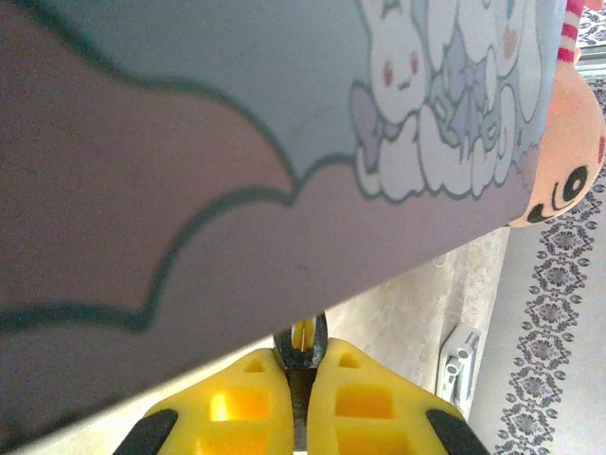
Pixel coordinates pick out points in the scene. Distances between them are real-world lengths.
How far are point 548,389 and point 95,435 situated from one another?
67.5 cm

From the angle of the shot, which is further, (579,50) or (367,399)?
(579,50)

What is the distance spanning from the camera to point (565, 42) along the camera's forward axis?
215 millimetres

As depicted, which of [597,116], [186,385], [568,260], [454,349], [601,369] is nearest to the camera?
[186,385]

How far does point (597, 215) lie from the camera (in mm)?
574

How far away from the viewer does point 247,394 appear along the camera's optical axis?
71 mm

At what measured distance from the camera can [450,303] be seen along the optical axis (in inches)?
14.27

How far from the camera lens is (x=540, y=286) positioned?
600 mm

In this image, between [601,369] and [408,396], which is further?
[601,369]

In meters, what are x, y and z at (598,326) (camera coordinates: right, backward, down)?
(0.451, -0.550, 0.143)

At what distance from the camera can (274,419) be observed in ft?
0.20

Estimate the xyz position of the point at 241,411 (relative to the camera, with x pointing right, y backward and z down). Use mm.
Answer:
(-11, -72, 35)

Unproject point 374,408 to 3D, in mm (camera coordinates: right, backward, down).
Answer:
(15, -70, 34)

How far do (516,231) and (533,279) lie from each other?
0.274 ft

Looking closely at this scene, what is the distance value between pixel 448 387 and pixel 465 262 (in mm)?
125

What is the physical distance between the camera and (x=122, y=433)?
104 mm

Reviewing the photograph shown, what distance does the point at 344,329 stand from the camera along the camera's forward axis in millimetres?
198

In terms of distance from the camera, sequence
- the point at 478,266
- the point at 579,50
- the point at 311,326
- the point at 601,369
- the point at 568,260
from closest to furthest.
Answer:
the point at 311,326, the point at 579,50, the point at 478,266, the point at 601,369, the point at 568,260

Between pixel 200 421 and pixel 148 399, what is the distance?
0.195ft

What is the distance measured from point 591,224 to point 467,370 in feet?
1.28

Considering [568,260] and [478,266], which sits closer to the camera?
[478,266]

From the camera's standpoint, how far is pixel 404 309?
0.26 metres

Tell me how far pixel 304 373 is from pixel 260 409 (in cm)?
1.4
